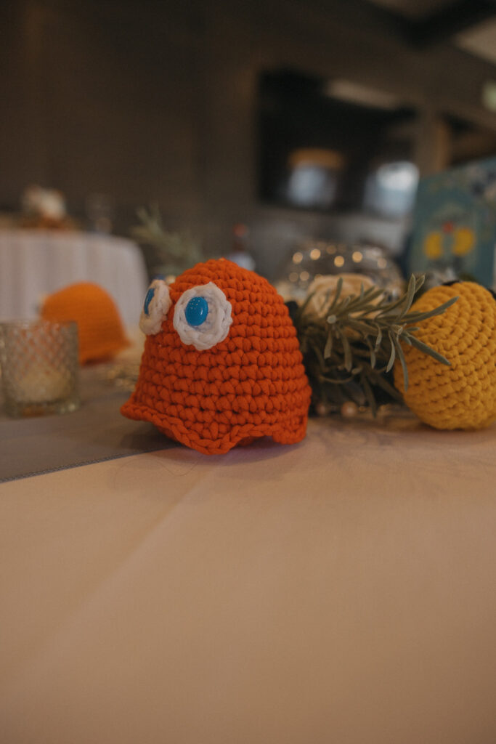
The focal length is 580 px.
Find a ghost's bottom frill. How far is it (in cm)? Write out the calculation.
Location: (220, 431)
Endpoints: (120, 411), (305, 434)
Span in pixels = sqrt((305 - 120)^2 + (434 - 411)^2) = 186 px
True span: about 9.5 cm
Distance from the camera = focal length * true span / span in pixels = 580 * 9.5 / 186 = 29.6 cm
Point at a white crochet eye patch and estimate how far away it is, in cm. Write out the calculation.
Location: (202, 316)
Endpoints: (197, 349), (209, 282)
Span in pixels = sqrt((209 - 197)^2 + (349 - 282)^2) = 68 px
True span: about 3.3 cm
Distance from the camera = focal length * true span / span in pixels = 580 * 3.3 / 68 = 28.1 cm
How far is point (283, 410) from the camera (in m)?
0.303
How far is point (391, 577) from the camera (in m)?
0.211
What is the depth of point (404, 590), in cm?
20.7
